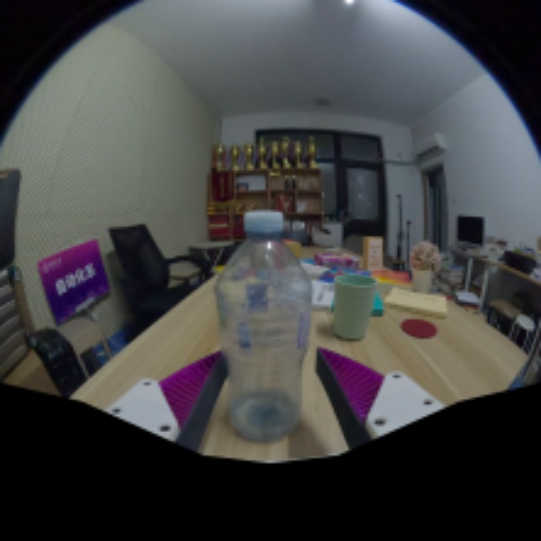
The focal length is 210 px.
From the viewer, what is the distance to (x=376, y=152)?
3096 millimetres

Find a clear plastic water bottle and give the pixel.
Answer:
(261,327)

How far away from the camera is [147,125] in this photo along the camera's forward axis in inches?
57.00

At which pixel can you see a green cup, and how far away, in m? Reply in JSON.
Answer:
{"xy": [357, 305], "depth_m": 0.340}

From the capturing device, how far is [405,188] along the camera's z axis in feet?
10.332

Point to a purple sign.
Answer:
(74, 279)

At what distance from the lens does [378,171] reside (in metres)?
3.184

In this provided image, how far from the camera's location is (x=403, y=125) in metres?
2.737

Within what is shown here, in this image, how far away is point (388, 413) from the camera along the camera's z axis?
61 mm

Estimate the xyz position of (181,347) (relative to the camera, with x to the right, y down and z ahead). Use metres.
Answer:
(-0.155, 0.134, 0.331)

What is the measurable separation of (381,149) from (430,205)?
4.589 ft

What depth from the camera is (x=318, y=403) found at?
0.212 metres

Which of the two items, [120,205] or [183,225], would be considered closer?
[120,205]

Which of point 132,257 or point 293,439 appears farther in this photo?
point 132,257

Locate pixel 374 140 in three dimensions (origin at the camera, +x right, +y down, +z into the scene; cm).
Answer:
(191.5, -241.3, 303.4)

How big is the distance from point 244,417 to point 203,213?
10.931 ft

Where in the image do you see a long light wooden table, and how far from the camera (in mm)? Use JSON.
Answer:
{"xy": [425, 359], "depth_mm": 259}

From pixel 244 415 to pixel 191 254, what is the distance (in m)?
2.961

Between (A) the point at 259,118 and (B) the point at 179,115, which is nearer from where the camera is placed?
(B) the point at 179,115

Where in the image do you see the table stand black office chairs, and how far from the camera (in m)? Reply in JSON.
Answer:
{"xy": [149, 261], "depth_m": 1.461}

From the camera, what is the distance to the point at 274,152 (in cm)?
306.6

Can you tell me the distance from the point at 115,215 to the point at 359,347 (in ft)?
6.143
